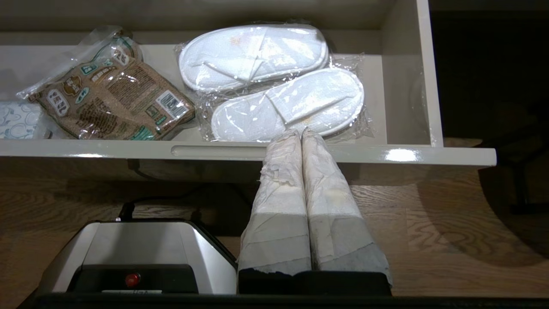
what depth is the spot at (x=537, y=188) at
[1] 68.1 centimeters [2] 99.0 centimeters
2
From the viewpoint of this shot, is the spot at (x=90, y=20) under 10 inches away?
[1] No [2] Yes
1
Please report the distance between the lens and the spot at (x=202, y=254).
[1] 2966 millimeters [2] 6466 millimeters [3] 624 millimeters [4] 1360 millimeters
3
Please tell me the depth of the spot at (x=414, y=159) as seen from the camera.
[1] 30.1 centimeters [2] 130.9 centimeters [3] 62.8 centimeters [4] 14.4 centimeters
1
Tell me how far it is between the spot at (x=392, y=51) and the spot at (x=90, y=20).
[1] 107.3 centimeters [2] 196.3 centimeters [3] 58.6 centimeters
3
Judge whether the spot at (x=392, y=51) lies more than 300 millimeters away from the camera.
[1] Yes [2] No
1
